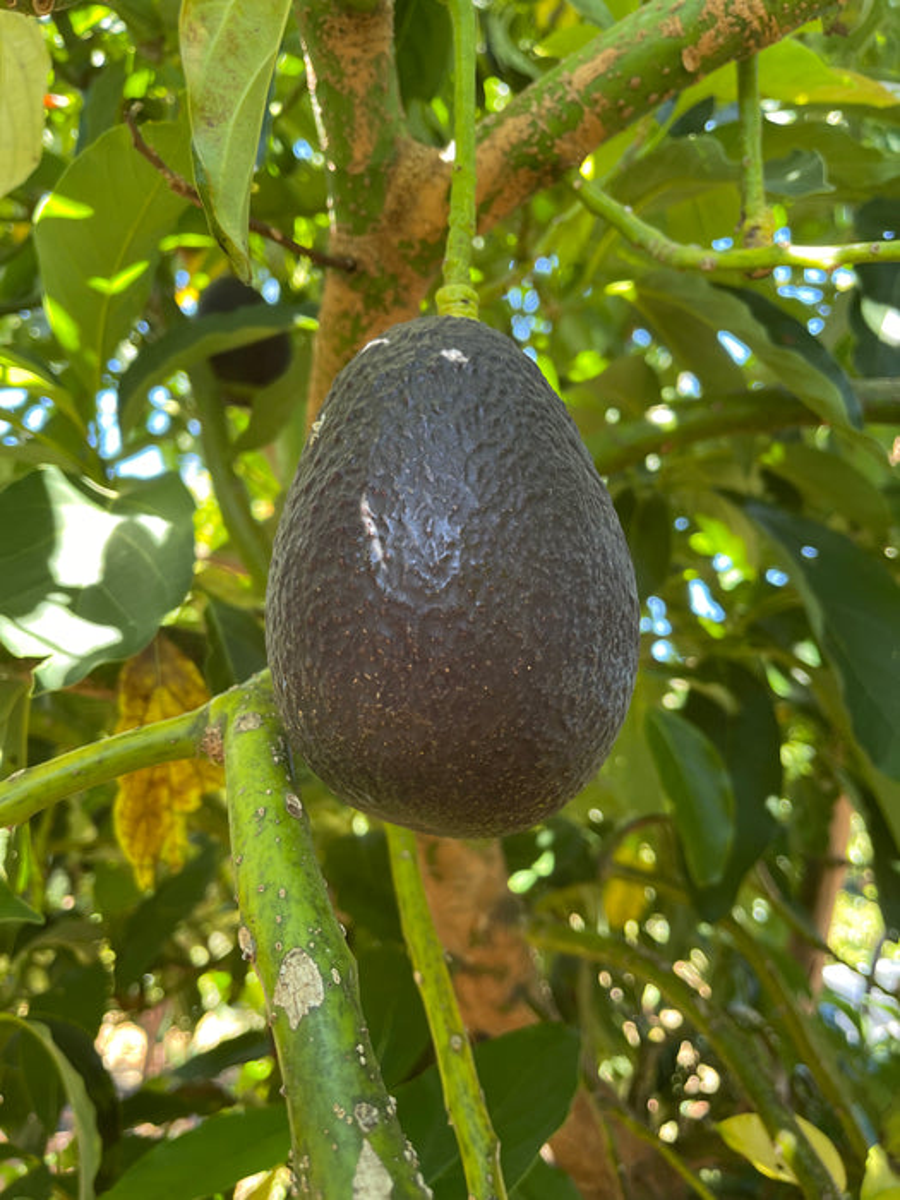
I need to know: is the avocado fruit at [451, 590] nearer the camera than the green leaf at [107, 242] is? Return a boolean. True
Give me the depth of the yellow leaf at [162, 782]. Roughly 22.3 in.
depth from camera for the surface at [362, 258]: Roughly 19.3 in.
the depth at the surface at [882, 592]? Roughly 23.1 in.
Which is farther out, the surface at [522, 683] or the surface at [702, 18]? The surface at [702, 18].
